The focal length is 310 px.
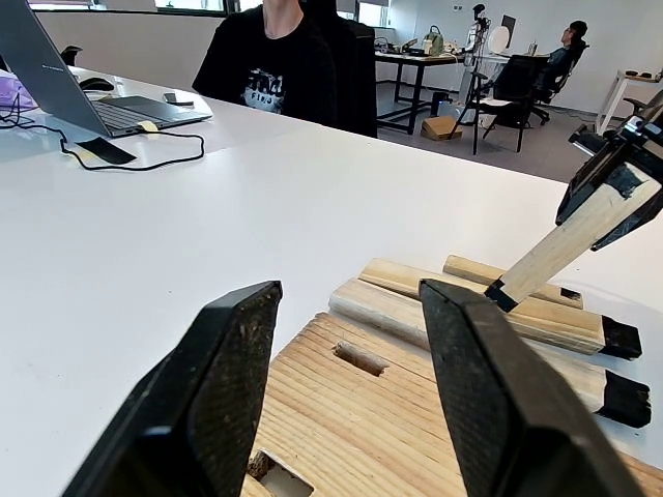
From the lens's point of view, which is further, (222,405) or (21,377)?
(21,377)

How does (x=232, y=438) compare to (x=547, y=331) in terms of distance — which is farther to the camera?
(x=547, y=331)

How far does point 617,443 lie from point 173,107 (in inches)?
38.60

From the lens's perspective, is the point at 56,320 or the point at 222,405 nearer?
the point at 222,405

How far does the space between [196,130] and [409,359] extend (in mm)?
695

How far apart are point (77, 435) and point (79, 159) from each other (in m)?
0.505

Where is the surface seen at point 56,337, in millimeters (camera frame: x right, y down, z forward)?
(-220, 54, 243)

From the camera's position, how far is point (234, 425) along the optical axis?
0.067 metres

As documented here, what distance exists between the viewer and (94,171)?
0.489m

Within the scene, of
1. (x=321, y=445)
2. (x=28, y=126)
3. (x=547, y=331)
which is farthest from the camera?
(x=28, y=126)

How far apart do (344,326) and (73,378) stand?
0.630ft

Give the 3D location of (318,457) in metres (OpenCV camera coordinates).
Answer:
(-0.011, 0.099, 0.164)

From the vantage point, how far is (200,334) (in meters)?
0.065

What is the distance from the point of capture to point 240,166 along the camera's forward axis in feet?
1.771

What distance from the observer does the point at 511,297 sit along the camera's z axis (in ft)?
0.813

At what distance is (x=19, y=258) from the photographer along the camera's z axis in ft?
1.036

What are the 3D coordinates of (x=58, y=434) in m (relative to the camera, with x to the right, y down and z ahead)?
(-0.170, 0.101, 0.187)

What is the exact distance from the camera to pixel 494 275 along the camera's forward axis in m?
0.302

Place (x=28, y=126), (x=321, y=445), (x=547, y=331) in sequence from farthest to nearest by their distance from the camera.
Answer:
(x=28, y=126) > (x=547, y=331) > (x=321, y=445)

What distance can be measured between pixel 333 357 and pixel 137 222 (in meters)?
0.314

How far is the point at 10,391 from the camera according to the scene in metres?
0.206

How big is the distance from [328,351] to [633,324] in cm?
27.9

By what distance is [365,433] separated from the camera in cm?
17.6
